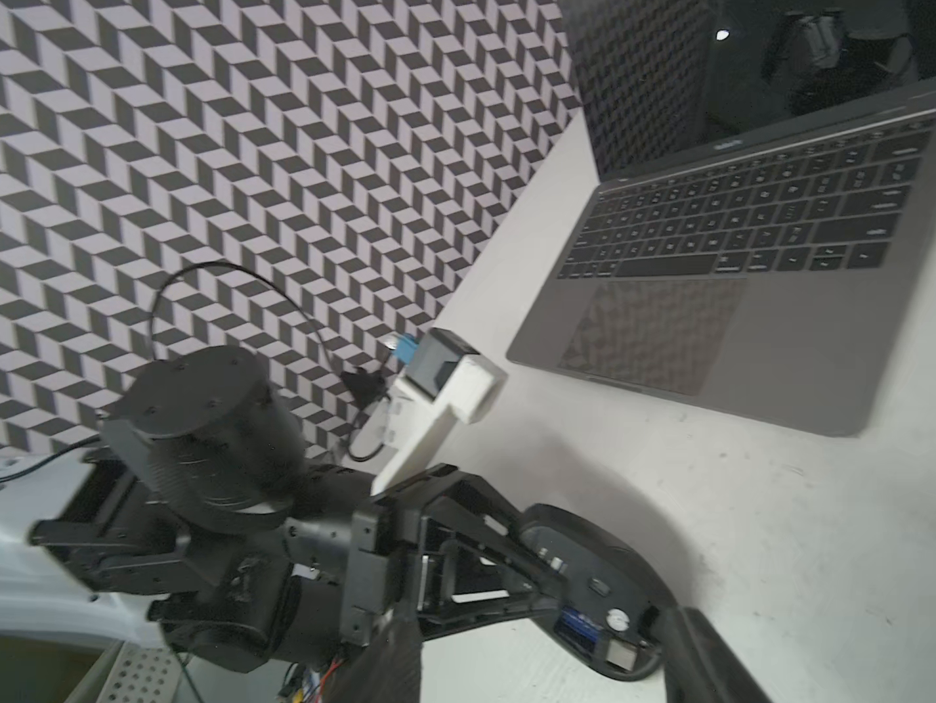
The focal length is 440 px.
- Which of the open dark-grey laptop located at x=768, y=306 or the tiny silvery-faced nub located at x=623, y=657 sits with a smaller gap to the image's lower border?
= the tiny silvery-faced nub
- When swapping the open dark-grey laptop located at x=768, y=306 and the tiny silvery-faced nub located at x=623, y=657, which object travels toward the left of the frame: the tiny silvery-faced nub located at x=623, y=657 or the open dark-grey laptop located at x=768, y=306?
= the open dark-grey laptop
- If a laser dot intended for the open dark-grey laptop located at x=768, y=306 fell on the tiny silvery-faced nub located at x=623, y=657, would the dot be off to the right or left of where it should be?
= left
